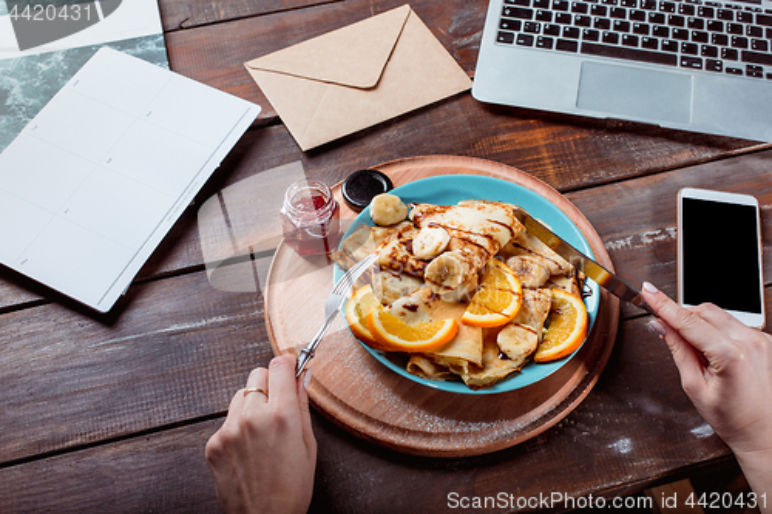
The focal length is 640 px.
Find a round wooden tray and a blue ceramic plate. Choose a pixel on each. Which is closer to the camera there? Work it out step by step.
Round wooden tray: pixel (411, 400), depth ~ 49.0 cm
Blue ceramic plate: pixel (493, 193), depth ~ 54.5 cm
Depths: 49.0 < 54.5
Answer: round wooden tray
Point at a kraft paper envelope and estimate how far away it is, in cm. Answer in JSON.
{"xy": [357, 76], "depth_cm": 61.2}
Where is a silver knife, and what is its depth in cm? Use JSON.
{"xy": [584, 263], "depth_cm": 48.2}
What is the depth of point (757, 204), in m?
0.555
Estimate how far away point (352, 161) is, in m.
0.585
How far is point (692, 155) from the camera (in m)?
0.590
